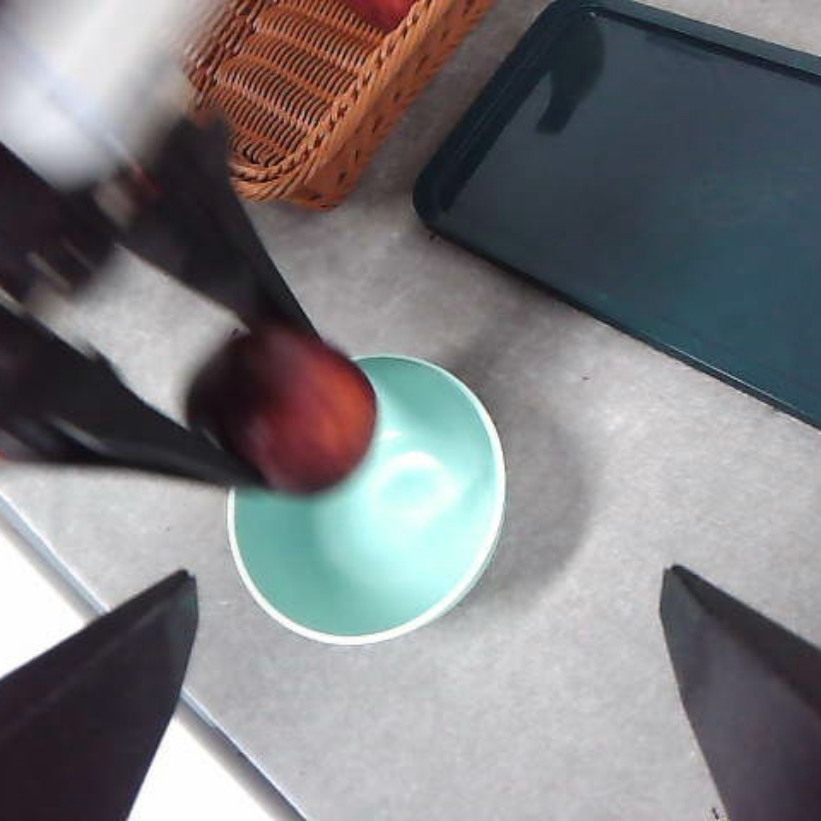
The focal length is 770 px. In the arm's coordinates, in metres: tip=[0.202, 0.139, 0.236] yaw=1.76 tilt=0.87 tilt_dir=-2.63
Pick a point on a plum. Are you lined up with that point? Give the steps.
Plum: pixel (284, 407)
Going straight down, the gripper lands at: (615, 705)
Offset right in the picture ≈ -0.067 m
Offset up in the picture ≈ 0.069 m
Picture right, in the arm's axes = (cos(yaw), sin(yaw)) = (cos(1.76), sin(1.76)) = (-0.188, 0.982)
Picture up, in the arm's axes = (-sin(yaw), cos(yaw)) = (-0.982, -0.188)
Move = offset right * picture right + offset up * picture up = -0.067 * (-0.188, 0.982) + 0.069 * (-0.982, -0.188) = (-0.055, -0.079) m
Goal = tip + move = (0.202, 0.139) + (-0.055, -0.079) = (0.147, 0.060) m
Length of the move = sqrt((-0.055)^2 + (-0.079)^2) = 0.096 m
Lined up (within 0.02 m)? 0.096 >= 0.02, so no
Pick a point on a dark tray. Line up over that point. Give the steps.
Dark tray: pixel (707, 223)
Going straight down, the gripper lands at: (615, 705)
Offset right in the picture ≈ 0.063 m
Offset up in the picture ≈ 0.209 m
Picture right, in the arm's axes = (cos(yaw), sin(yaw)) = (cos(1.76), sin(1.76)) = (-0.188, 0.982)
Picture up, in the arm's axes = (-sin(yaw), cos(yaw)) = (-0.982, -0.188)
Move = offset right * picture right + offset up * picture up = 0.063 * (-0.188, 0.982) + 0.209 * (-0.982, -0.188) = (-0.217, 0.023) m
Goal = tip + move = (0.202, 0.139) + (-0.217, 0.023) = (-0.015, 0.162) m
Length of the move = sqrt((-0.217)^2 + 0.023^2) = 0.218 m
Lined up before the move (within 0.02 m)? 0.218 >= 0.02, so no
